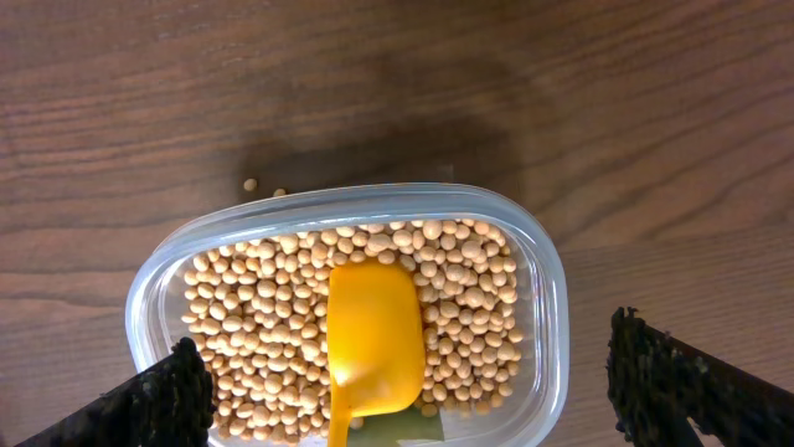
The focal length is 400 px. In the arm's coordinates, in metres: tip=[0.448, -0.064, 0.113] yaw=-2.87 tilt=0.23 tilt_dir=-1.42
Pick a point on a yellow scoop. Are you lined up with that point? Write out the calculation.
Yellow scoop: at (376, 345)
Spot straight below the gripper: (389, 279)
Error right in the picture ≈ -0.005 m
Error up in the picture ≈ -0.024 m
Picture right, in the arm's axes = (cos(yaw), sin(yaw)) = (cos(-2.87), sin(-2.87)) = (-0.963, -0.268)
Picture up, in the arm's axes = (-sin(yaw), cos(yaw)) = (0.268, -0.963)
Move = error right × picture right + error up × picture up = -0.005 × (-0.963, -0.268) + (-0.024) × (0.268, -0.963) = (-0.002, 0.024) m
Target = tip + move = (0.448, -0.064) + (-0.002, 0.024) = (0.446, -0.040) m
Length of the move = √((-0.002)² + 0.024²) = 0.024 m
Lined up (within 0.02 m)? 0.024 ≥ 0.02, so no
